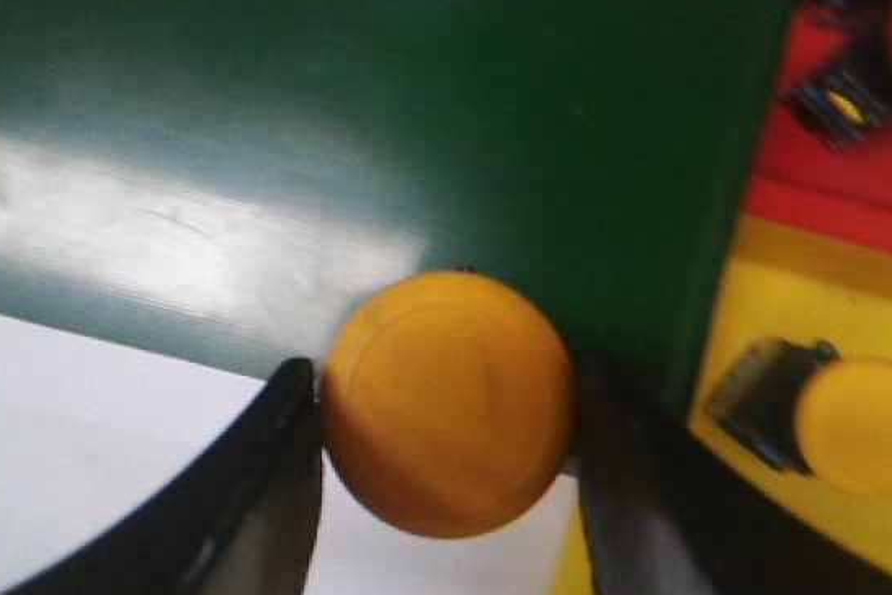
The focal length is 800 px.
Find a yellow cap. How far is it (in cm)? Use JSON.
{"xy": [866, 414], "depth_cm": 21.8}
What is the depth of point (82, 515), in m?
0.28
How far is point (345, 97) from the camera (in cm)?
23.0
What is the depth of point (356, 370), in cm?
10.9
